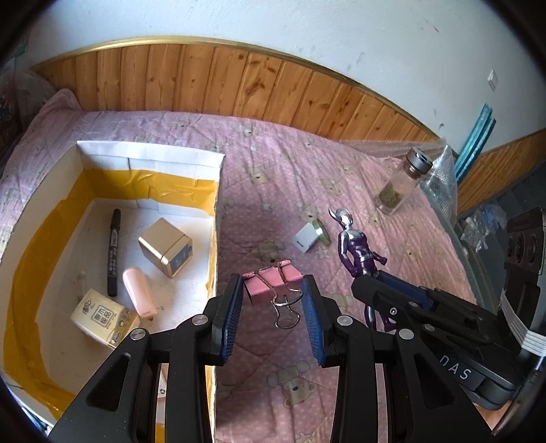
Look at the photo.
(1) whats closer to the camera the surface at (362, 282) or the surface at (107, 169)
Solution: The surface at (362, 282)
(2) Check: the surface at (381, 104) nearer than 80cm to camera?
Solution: Yes
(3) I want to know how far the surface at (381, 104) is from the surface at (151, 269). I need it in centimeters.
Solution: Roughly 76.9cm
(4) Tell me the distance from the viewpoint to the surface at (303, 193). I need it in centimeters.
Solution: Roughly 42.8cm
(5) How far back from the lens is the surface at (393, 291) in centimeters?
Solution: Roughly 12.0cm
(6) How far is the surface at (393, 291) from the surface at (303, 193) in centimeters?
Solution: Roughly 32.9cm
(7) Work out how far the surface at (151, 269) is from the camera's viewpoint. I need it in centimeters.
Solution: Roughly 24.1cm
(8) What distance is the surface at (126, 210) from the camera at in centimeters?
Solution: Roughly 27.6cm
